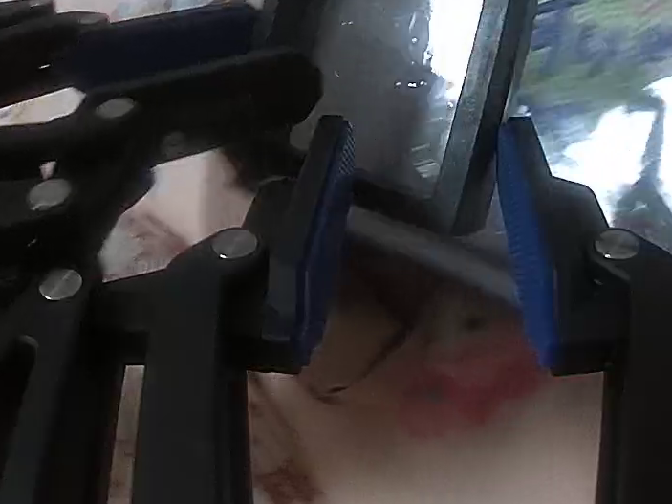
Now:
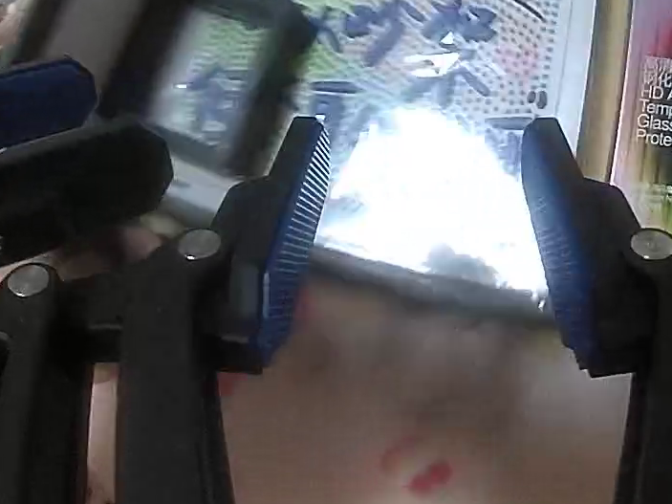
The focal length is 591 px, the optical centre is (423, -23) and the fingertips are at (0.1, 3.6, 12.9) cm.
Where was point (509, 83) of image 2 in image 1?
out of view
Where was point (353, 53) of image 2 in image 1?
[649, 80]
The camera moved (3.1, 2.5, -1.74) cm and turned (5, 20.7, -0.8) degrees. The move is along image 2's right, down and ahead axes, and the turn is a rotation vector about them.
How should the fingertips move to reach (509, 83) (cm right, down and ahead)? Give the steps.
In image 1: out of view, so can't triangulate
Depth ≈ 20.0 cm
Right of the camera = (x − centre x) × depth / focal length = (509 − 423) × 20.0 / 591 = 2.9 cm
Down from the camera = (y − centre y) × depth / focal length = (83 − (-23)) × 20.0 / 591 = 3.6 cm
Offset = (right, down, depth) − fingertips = (2.9, 3.6, 20.0) − (0.1, 3.6, 12.9) = (2.8, 0.0, 7.1) cm
Would the fingertips close on that exact spot? no
